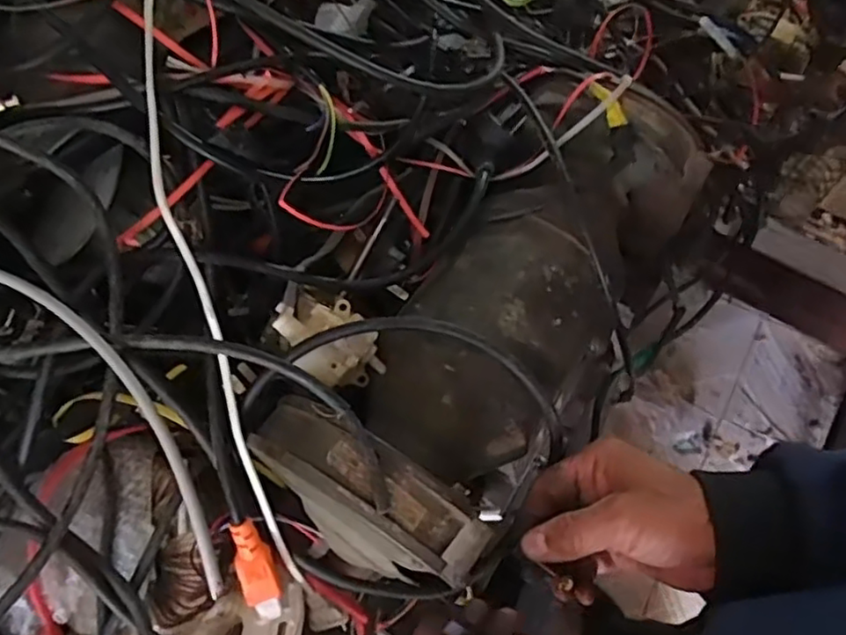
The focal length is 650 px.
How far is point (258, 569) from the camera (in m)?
0.395
